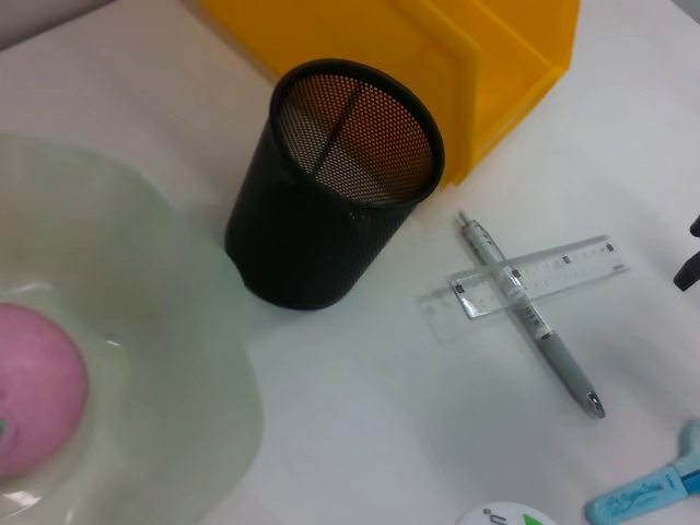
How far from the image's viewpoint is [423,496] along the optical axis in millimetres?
335

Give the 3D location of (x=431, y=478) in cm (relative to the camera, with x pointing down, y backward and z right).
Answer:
(10.9, -34.1, 4.5)

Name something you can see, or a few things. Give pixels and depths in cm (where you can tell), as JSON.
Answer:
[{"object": "grey pen", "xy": [533, 319], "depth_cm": 40.4}, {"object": "clear ruler", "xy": [538, 280]}]

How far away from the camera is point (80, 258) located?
0.310 m

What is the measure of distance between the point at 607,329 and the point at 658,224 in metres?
0.119

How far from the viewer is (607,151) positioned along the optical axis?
20.60 inches

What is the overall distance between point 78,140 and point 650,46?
20.37 inches

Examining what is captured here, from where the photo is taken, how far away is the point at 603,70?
575 mm

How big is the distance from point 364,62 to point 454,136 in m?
0.067

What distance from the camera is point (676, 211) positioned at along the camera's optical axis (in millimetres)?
518

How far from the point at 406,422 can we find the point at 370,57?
20.1 cm

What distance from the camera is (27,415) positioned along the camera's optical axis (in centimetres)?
24.3

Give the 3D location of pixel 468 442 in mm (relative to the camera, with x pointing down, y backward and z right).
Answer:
(95, -358, 67)

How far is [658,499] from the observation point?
0.374 m

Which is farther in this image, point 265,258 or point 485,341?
point 485,341

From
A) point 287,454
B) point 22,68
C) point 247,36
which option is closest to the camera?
point 287,454

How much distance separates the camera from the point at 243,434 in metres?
0.269

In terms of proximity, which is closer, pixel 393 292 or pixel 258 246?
pixel 258 246
